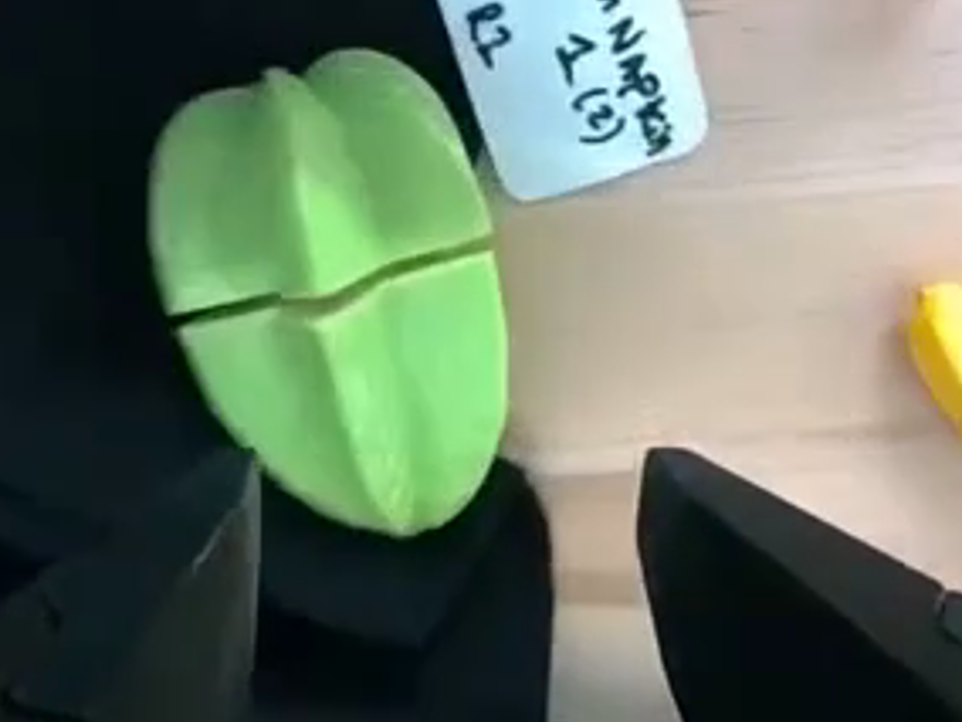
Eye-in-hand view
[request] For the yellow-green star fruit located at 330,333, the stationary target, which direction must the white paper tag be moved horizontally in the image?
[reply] Left.
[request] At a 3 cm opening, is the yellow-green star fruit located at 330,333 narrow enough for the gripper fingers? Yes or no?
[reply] No.
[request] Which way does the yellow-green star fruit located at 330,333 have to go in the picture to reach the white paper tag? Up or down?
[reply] Up.
